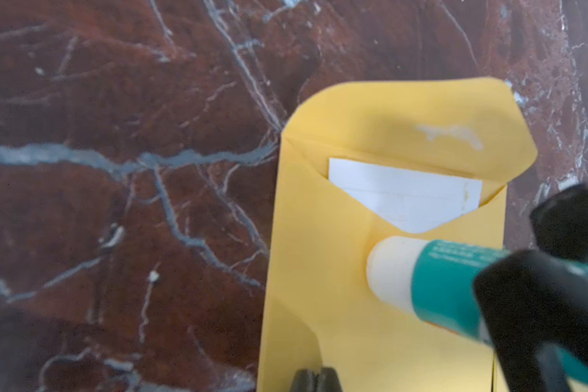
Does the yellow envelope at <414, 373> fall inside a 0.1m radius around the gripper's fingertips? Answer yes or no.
yes

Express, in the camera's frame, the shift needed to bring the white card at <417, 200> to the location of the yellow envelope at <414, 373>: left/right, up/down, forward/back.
left 0.001m, down 0.059m, back 0.000m

